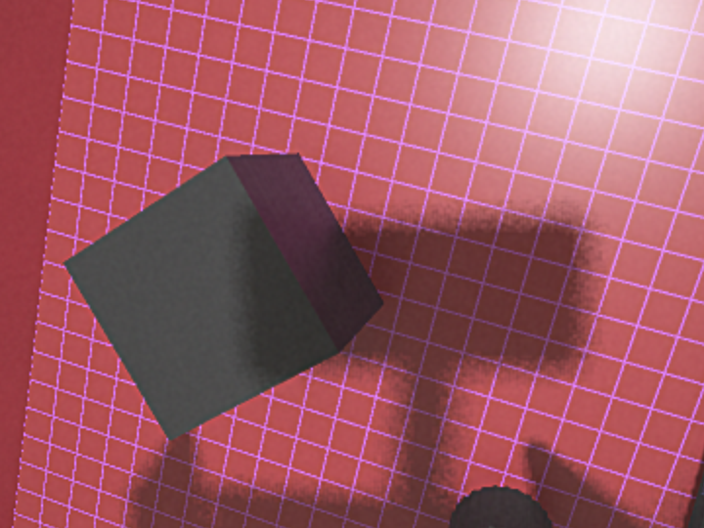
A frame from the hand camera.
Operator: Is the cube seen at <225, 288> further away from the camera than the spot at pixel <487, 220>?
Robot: no
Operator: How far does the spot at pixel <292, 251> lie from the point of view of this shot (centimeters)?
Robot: around 15.1 centimeters
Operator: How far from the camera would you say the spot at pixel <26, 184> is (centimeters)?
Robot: around 21.6 centimeters
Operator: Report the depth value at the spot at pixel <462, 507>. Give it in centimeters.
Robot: around 18.9 centimeters
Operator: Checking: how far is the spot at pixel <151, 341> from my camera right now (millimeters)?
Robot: around 157 millimeters
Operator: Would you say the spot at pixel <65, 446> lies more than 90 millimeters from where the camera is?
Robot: yes
